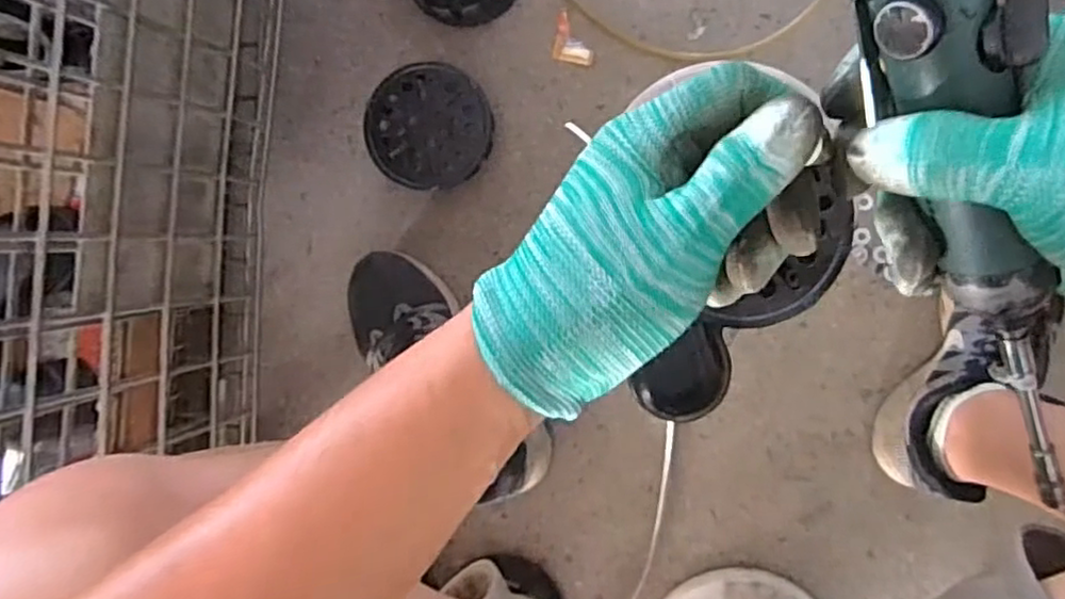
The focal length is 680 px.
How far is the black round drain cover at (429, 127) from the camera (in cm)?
74.0
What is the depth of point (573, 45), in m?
0.751
